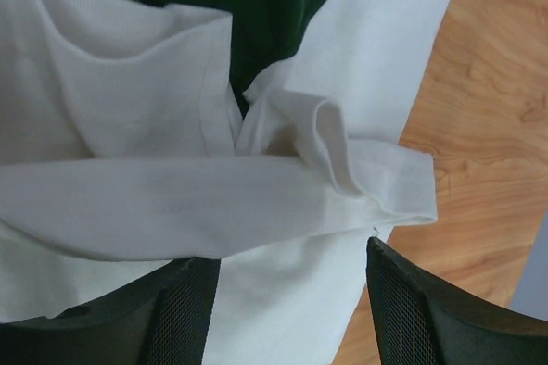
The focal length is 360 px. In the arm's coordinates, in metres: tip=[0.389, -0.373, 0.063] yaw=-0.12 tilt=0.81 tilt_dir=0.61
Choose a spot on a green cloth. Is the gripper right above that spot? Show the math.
Green cloth: at (273, 7)
Where the gripper would land: (290, 248)
Offset right in the picture ≈ 0.005 m, after correcting for the viewing angle (in raw pixels, the point is left of the landing spot)
Offset up in the picture ≈ 0.091 m
Picture right, in the arm's axes = (cos(yaw), sin(yaw)) = (cos(-0.12), sin(-0.12)) = (0.993, -0.120)
Picture up, in the arm's axes = (-sin(yaw), cos(yaw)) = (0.120, 0.993)
Move = offset right * picture right + offset up * picture up = 0.005 * (0.993, -0.120) + 0.091 * (0.120, 0.993) = (0.016, 0.090) m
Goal = tip + move = (0.389, -0.373) + (0.016, 0.090) = (0.405, -0.283) m
Distance to move = sqrt(0.016^2 + 0.090^2) = 0.091 m
Lined up (within 0.02 m)? 0.091 >= 0.02, so no
